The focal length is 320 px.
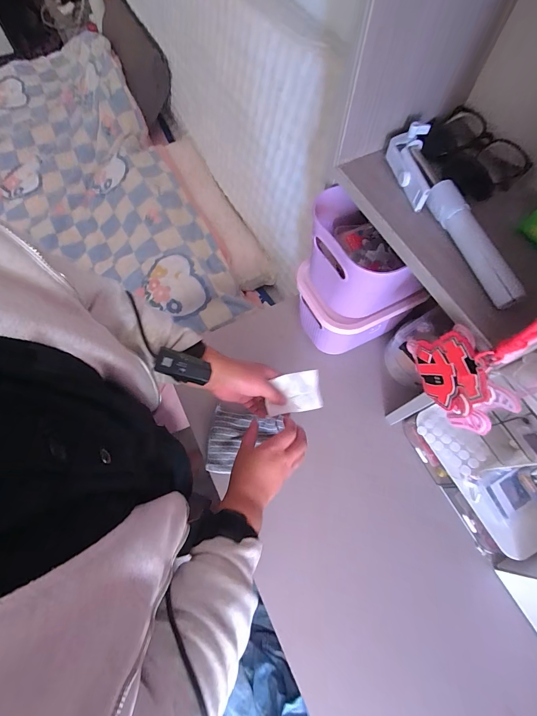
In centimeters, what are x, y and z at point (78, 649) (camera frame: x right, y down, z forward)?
(-9.0, 13.9, 14.4)

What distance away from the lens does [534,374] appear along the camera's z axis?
0.376 meters

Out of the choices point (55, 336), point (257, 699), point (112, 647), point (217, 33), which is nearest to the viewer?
point (112, 647)

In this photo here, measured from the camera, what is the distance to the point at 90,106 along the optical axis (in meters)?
1.168

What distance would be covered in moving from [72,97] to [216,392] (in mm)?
1471

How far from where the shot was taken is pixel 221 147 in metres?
0.996

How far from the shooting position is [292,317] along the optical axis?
2.254ft

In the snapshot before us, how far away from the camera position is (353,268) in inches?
16.05

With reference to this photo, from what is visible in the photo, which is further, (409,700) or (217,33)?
(217,33)

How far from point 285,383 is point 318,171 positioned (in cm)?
43.5

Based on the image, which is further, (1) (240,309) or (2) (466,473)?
(1) (240,309)

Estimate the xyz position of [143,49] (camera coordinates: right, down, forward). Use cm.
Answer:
(-47.1, -115.8, 120.3)

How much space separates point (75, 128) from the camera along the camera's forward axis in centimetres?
117.7

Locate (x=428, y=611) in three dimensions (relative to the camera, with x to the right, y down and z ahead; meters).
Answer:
(0.252, 0.399, 0.493)

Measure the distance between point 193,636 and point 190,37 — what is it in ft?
4.405

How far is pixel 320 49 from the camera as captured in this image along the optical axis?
21.92 inches

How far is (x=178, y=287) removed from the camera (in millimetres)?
842

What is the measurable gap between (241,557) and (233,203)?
0.991 meters

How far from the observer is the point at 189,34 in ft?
3.021

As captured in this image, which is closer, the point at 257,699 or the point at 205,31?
the point at 257,699

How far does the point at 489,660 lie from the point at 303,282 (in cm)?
63.6

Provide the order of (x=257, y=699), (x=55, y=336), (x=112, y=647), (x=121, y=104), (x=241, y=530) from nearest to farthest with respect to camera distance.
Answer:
(x=112, y=647) → (x=55, y=336) → (x=241, y=530) → (x=257, y=699) → (x=121, y=104)

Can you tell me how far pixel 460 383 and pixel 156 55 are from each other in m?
1.492
